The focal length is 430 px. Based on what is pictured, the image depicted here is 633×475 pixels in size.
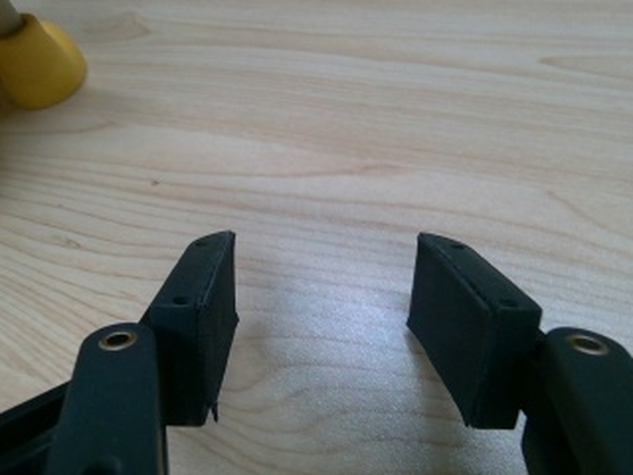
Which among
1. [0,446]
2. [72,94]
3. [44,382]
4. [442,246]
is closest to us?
[0,446]

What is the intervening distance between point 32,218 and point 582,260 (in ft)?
0.57

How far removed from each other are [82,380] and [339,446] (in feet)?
0.20

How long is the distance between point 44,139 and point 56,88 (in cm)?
2.6

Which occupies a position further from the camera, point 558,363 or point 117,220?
point 117,220

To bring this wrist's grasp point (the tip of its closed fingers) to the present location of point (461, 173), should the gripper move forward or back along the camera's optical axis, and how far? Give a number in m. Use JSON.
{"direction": "forward", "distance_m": 0.024}

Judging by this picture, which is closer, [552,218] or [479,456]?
[479,456]

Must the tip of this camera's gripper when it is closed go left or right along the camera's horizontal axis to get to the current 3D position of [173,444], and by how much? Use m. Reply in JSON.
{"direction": "left", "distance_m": 0.036}

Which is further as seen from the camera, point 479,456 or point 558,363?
point 479,456

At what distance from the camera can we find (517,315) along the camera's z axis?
6.7 centimetres

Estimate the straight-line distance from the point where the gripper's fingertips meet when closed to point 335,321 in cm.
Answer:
1.6

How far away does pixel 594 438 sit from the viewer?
51 millimetres

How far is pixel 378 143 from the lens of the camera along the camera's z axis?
14.7cm

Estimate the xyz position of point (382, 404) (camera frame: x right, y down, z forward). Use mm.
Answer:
(15, 39, 102)

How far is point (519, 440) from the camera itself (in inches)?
3.63

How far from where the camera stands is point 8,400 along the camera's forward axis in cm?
11.0

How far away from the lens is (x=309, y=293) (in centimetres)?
11.9

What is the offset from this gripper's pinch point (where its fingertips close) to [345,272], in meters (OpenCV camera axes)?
(0.007, 0.003, 0.009)

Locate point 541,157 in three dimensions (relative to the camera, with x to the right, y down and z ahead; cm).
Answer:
(6.9, -2.5, 13.7)

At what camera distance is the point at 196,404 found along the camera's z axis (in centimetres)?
7.3

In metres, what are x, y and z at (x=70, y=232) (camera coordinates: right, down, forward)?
(-0.083, -0.002, 0.140)

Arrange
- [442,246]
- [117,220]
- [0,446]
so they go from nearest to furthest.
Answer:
[0,446] → [442,246] → [117,220]

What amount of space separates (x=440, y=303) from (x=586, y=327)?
0.05 m

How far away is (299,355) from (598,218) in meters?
0.09

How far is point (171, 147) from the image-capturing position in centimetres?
15.7

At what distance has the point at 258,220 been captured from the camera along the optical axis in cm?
13.5

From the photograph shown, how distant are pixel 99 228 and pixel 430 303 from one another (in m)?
0.11
